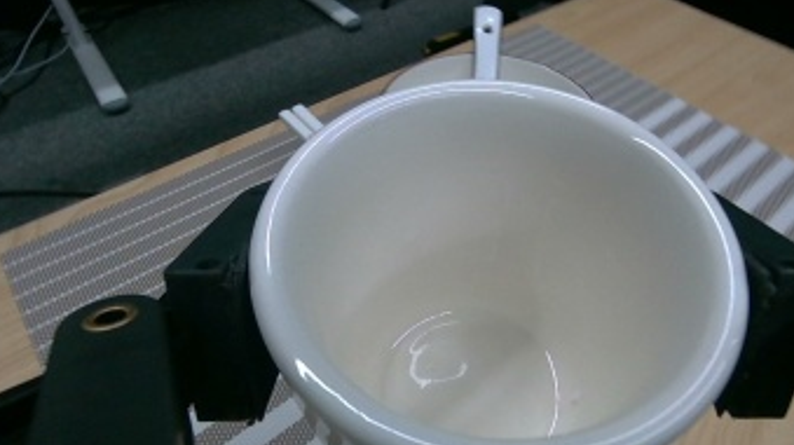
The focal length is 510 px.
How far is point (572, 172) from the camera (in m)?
0.099
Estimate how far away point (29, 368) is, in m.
0.240
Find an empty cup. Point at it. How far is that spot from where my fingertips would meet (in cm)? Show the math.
Where the fingertips would meet: at (465, 207), depth ≈ 10.8 cm
Empty cup: at (497, 289), depth ≈ 12.3 cm
Ahead = object depth - fingertip depth = 12.3 - 10.8 = 1.5 cm
Right of the fingertips ≈ 0.9 cm
Down from the fingertips ≈ 1.9 cm
Straight-line distance = sqrt(ahead^2 + right^2 + down^2) = sqrt(1.5^2 + 0.9^2 + 1.9^2) = 2.6 cm
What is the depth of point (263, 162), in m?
0.340
